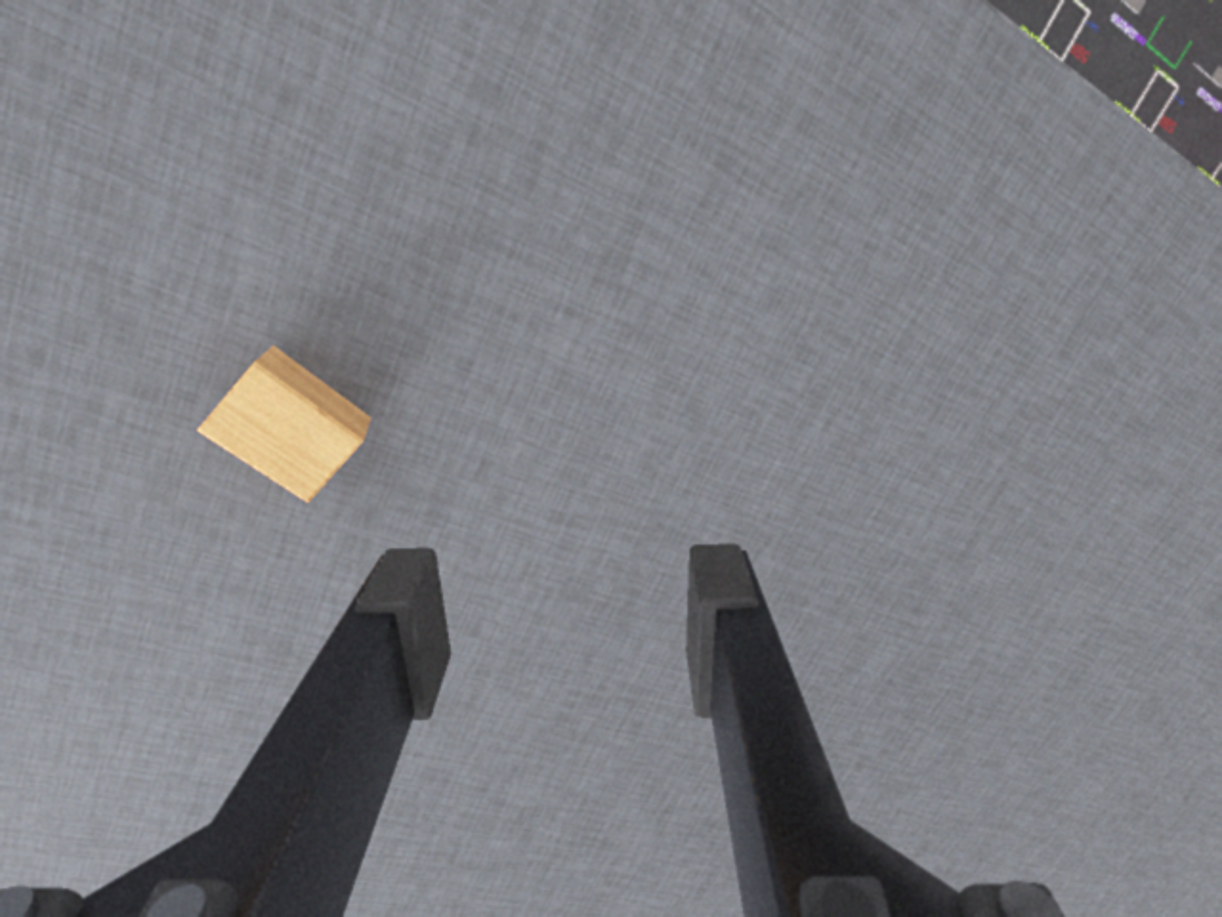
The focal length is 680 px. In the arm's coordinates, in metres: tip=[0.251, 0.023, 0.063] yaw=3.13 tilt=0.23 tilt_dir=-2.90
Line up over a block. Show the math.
Block: pixel (287, 425)
Where the gripper would land: (526, 464)
Gap right in the picture: about -0.050 m
Gap up in the picture: about 0.021 m
Picture right, in the arm's axes = (cos(yaw), sin(yaw)) = (cos(3.13), sin(3.13)) = (-1.000, 0.012)
Picture up, in the arm's axes = (-sin(yaw), cos(yaw)) = (-0.012, -1.000)
Move = gap right * picture right + gap up * picture up = -0.050 * (-1.000, 0.012) + 0.021 * (-0.012, -1.000) = (0.050, -0.022) m
Goal = tip + move = (0.251, 0.023) + (0.050, -0.022) = (0.301, 0.001) m
Distance to move = sqrt(0.050^2 + (-0.022)^2) = 0.055 m
Already lined up (within 0.02 m)? 0.055 >= 0.02, so no
